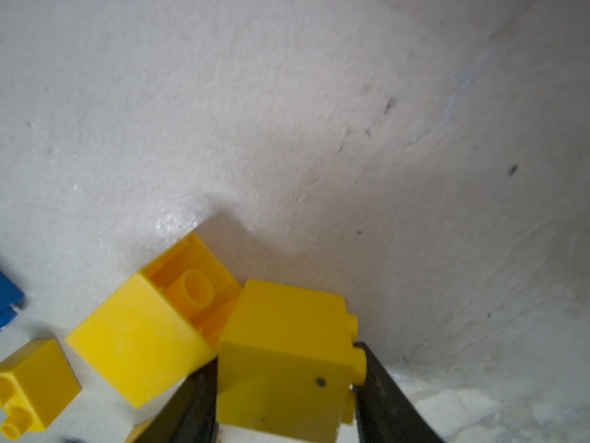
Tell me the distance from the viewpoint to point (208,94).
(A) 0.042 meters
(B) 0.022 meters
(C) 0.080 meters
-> (C)
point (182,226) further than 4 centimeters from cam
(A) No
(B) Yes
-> (B)
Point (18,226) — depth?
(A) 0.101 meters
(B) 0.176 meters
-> (A)
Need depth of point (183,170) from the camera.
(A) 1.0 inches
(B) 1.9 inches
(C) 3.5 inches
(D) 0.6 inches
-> (C)
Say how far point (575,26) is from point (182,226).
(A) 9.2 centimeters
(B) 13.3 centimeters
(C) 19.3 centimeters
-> (B)
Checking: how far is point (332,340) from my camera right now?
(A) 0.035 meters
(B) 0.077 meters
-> (B)
